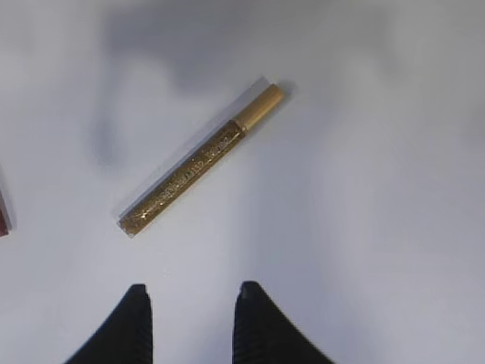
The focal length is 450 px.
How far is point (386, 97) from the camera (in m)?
0.28
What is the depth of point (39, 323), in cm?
31.2
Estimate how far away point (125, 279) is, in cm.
30.5
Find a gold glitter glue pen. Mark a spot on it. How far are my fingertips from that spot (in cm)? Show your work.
Where the fingertips would meet: pixel (190, 296), depth: about 12.1 cm
Gold glitter glue pen: pixel (230, 134), depth: about 27.3 cm
Ahead = object depth - fingertip depth = 27.3 - 12.1 = 15.2 cm
Right of the fingertips: about 2.3 cm
Down from the fingertips: about -6.7 cm
Straight-line distance = sqrt(ahead^2 + right^2 + down^2) = sqrt(15.2^2 + 2.3^2 + (-6.7)^2) = 16.8 cm
